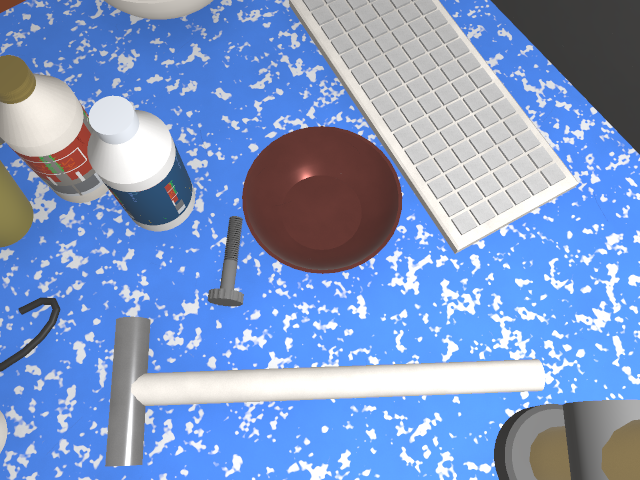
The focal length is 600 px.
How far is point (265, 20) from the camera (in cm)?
60.1
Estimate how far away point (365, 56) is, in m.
0.57
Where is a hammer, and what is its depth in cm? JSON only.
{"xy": [281, 385], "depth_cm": 45.8}
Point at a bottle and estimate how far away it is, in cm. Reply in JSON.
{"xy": [48, 130], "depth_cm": 43.2}
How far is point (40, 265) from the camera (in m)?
0.51
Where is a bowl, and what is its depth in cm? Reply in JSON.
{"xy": [322, 199], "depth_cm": 53.3}
